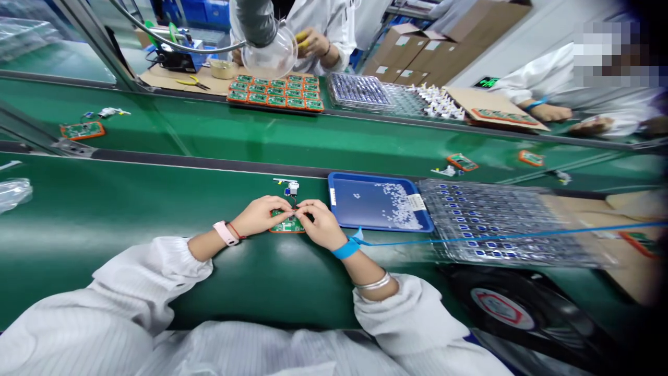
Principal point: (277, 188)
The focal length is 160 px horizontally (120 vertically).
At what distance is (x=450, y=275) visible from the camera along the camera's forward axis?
303 mm

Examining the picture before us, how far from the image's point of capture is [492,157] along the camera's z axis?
1887mm

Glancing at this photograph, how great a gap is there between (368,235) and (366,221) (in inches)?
1.44

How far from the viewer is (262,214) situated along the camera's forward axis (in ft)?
0.910

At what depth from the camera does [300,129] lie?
615 mm

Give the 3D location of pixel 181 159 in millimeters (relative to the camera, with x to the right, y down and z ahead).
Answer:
(-231, -91, 391)

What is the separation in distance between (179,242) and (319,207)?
0.792 ft

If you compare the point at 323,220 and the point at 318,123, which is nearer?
the point at 323,220

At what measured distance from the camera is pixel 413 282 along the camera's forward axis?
242 mm

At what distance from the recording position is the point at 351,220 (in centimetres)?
34.5

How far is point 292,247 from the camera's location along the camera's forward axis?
1.018 ft

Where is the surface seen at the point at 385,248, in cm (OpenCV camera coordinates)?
(22.6, 16.9, 33.8)

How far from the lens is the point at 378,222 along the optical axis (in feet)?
1.163

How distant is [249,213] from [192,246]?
0.342ft

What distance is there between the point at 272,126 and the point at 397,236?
26.61 inches

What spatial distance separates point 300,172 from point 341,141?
0.768 ft

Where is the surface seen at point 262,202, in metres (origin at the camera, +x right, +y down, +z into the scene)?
(-0.026, 0.034, 0.285)

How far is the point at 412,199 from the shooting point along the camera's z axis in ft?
1.282

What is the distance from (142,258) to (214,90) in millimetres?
641
